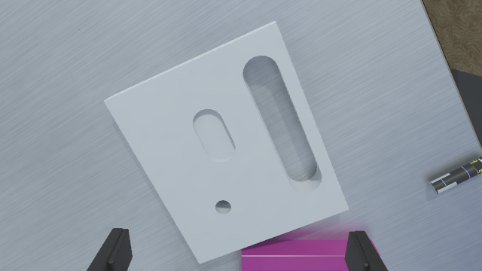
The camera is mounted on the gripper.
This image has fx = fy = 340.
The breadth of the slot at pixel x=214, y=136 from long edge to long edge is 22 millimetres.
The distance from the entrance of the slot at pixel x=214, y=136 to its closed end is 4 millimetres.
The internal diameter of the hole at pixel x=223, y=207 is 12 millimetres.
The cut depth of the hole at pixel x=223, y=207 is 16 millimetres.
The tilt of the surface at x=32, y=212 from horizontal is 0 deg.
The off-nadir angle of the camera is 19 deg.
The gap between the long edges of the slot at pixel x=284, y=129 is 24 millimetres.
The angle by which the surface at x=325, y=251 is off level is 90 deg.
